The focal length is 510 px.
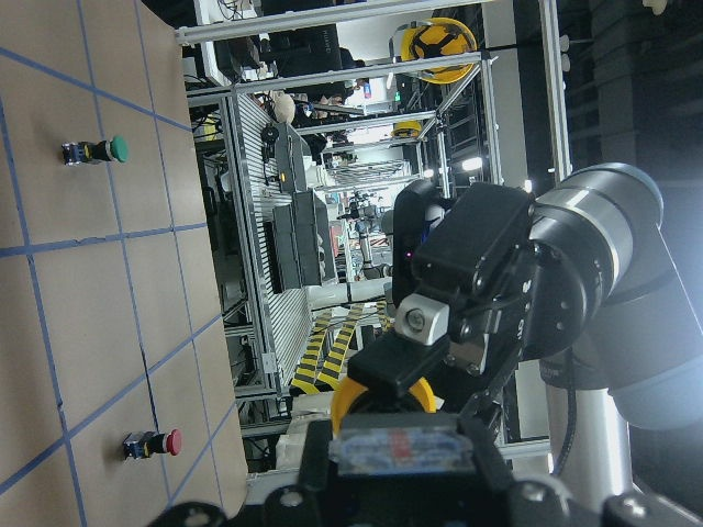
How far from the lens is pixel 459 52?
2182 millimetres

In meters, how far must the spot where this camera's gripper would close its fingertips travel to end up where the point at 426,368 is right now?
0.03

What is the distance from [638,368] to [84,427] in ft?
2.17

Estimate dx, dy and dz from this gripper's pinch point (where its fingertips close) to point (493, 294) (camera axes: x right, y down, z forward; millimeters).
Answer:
(44, -46, 48)

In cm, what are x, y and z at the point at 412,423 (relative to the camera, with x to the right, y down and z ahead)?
(1.6, 4.4, 14.1)

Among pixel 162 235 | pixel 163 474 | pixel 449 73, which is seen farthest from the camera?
pixel 449 73

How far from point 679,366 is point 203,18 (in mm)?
1578

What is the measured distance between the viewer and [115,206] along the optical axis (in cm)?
83.8

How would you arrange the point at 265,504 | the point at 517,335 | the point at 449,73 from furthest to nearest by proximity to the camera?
the point at 449,73 → the point at 517,335 → the point at 265,504

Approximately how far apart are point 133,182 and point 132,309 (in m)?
0.23

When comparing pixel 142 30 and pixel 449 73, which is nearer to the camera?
pixel 142 30

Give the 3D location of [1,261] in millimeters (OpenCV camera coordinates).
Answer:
(-391, -4, 562)

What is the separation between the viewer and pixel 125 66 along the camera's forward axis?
941mm

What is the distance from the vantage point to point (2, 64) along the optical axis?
0.60 meters

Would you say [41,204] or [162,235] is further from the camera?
[162,235]

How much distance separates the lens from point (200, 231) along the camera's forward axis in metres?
1.25

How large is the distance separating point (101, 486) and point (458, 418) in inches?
28.17

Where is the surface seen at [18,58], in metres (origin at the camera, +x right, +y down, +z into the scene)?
(-0.419, -0.258, 0.631)

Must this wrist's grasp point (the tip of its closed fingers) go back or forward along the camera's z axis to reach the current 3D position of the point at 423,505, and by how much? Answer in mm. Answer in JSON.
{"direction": "back", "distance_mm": 35}

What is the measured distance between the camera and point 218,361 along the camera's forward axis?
49.78 inches

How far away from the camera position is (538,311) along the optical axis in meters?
0.26

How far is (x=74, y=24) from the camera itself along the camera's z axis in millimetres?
772

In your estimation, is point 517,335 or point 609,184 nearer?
point 517,335

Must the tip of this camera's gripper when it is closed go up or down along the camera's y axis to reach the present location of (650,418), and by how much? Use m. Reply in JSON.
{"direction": "down", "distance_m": 0.054}

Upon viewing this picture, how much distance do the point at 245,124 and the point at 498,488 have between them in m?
1.96

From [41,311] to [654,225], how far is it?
652mm

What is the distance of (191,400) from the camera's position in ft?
3.48
